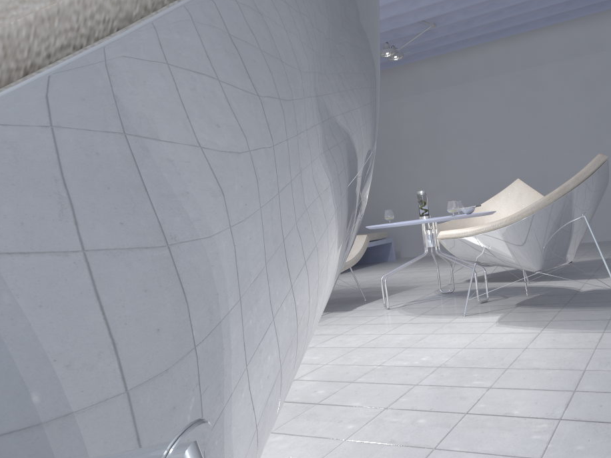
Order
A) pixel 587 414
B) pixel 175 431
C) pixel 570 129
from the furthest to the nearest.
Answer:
pixel 570 129 > pixel 587 414 > pixel 175 431

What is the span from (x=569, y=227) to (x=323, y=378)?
1.52 metres

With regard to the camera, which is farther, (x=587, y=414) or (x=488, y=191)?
(x=488, y=191)

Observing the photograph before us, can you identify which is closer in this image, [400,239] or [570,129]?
[570,129]

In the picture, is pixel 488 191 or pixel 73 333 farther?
pixel 488 191

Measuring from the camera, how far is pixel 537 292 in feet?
12.0

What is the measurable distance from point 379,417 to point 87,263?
5.33ft

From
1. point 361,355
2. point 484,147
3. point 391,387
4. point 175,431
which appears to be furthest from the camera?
point 484,147

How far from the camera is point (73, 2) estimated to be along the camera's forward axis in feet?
0.59

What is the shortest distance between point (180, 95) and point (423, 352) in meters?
2.37

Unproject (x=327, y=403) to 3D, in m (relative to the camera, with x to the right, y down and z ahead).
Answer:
(0.07, 0.57, 1.92)

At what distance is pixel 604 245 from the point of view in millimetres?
6220

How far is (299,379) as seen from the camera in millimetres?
2277

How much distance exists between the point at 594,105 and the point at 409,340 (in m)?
5.21

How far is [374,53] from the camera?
0.33 m

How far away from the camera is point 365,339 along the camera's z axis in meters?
2.88

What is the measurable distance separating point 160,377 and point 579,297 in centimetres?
341

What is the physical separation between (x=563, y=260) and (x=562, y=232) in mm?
229

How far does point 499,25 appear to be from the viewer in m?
6.41

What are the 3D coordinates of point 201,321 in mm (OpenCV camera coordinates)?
(-50, 45, 287)

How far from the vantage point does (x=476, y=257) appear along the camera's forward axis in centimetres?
309

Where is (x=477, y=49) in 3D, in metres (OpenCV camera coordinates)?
(2.14, -2.24, 7.33)

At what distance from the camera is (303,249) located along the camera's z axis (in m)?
0.36
